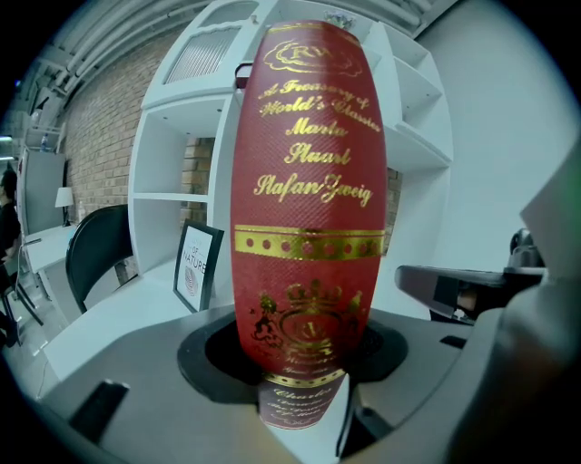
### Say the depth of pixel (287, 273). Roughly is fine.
5 centimetres

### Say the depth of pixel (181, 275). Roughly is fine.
29 centimetres

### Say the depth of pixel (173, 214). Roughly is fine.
43 centimetres

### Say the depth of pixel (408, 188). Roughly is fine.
50 centimetres

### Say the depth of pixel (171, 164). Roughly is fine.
36 centimetres

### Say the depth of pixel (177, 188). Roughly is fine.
43 centimetres

